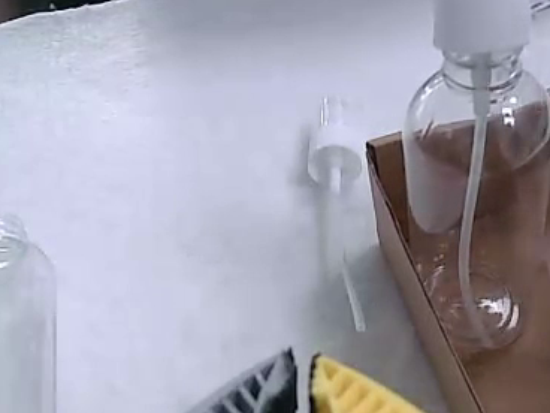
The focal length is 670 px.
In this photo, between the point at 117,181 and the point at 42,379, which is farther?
the point at 117,181

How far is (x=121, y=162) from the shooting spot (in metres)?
0.33

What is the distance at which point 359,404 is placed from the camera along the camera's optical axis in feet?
0.38

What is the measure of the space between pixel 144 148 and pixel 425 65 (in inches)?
5.76

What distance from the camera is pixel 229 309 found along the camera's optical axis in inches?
10.16

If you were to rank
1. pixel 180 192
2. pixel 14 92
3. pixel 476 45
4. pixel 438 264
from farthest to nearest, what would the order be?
pixel 14 92 > pixel 180 192 > pixel 438 264 > pixel 476 45

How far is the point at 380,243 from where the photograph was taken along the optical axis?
0.26m

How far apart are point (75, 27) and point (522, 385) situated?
0.34m

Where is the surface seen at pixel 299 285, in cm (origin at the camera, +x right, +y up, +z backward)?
(0.9, -3.0, -25.9)

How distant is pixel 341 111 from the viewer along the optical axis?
31.6cm

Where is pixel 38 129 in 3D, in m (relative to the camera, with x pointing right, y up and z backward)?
(-0.119, 0.039, -0.361)

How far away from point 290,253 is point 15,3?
3.711 feet

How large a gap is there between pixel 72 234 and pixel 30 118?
9.5 cm

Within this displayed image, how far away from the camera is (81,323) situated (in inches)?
10.48

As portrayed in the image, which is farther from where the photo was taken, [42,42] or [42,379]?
[42,42]

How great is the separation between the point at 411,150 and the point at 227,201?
0.417 ft

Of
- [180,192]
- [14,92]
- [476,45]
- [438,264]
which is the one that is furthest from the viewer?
[14,92]

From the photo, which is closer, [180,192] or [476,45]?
[476,45]

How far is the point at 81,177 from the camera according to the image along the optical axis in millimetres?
328

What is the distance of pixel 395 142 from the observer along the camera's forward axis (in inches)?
9.05

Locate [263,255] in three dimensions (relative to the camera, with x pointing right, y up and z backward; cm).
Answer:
(-0.5, -2.0, -27.4)

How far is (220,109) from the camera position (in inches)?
13.63

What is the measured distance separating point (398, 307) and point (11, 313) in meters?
0.15
